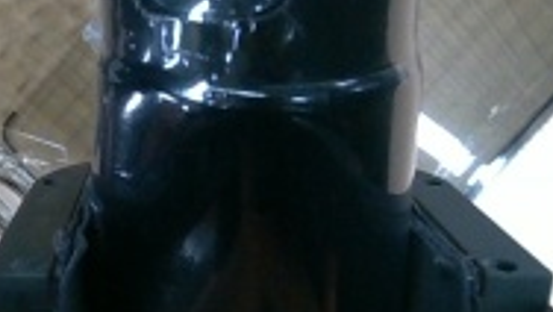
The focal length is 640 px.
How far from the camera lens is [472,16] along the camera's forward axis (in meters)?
0.250

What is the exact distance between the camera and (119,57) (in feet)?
0.231

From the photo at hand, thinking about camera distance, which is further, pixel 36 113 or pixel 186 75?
pixel 36 113

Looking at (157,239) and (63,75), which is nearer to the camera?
(157,239)

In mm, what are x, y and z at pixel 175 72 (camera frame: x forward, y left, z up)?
(68, 11, 9)

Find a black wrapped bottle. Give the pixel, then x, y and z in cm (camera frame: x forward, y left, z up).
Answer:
[251, 145], at (6.8, 0.3, 0.1)

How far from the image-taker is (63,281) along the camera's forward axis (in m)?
0.069

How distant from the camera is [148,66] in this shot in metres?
0.068

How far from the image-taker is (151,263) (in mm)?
72

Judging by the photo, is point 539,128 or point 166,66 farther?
point 539,128

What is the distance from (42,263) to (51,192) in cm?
2.2

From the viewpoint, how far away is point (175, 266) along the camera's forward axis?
0.072 meters

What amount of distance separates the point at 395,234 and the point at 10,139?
8.68 inches

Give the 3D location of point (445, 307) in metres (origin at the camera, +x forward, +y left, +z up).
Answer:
(0.078, -0.019, -0.018)

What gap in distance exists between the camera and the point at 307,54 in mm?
67

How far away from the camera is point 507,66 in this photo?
24.7 cm

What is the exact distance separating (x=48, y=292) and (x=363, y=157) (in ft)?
0.123
